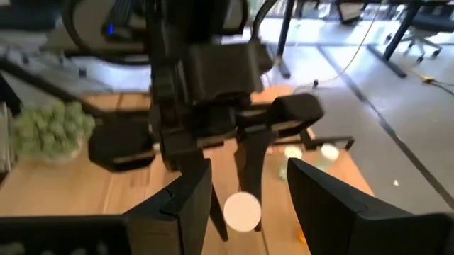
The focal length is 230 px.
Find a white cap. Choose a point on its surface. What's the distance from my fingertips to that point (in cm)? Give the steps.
Where the fingertips would meet: at (253, 166), depth ≈ 10.9 cm
White cap: at (330, 151), depth ≈ 35.3 cm
Ahead = object depth − fingertip depth = 35.3 − 10.9 = 24.4 cm
Right of the fingertips ≈ 14.2 cm
Down from the fingertips ≈ 1.9 cm
Total distance = √(ahead² + right² + down²) = √(24.4² + 14.2² + 1.9²) = 28.3 cm
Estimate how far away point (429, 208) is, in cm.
148.2
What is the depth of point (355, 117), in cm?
210.2
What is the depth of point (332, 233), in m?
0.069
